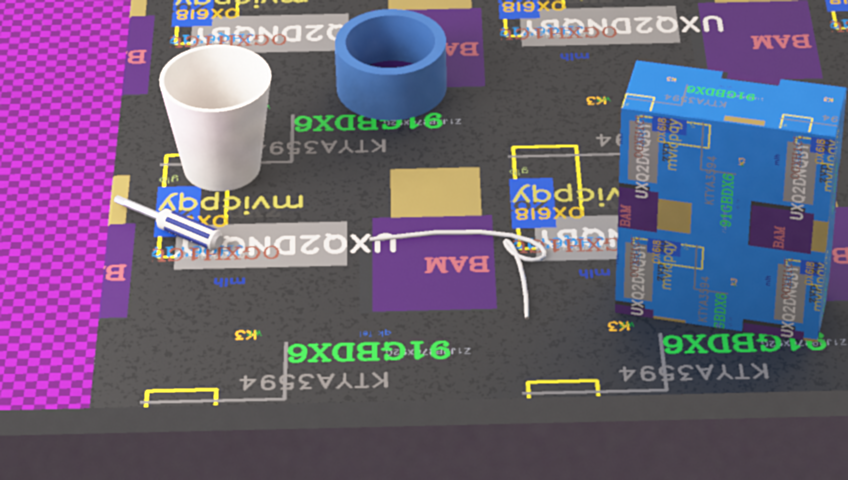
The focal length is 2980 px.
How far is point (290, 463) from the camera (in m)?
1.611
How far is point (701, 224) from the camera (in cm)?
224.1
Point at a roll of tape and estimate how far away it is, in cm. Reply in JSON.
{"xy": [391, 84], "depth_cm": 248.8}
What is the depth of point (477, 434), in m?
1.599
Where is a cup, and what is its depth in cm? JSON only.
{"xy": [218, 113], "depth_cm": 237.6}
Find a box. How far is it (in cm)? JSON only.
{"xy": [727, 199], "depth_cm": 222.0}
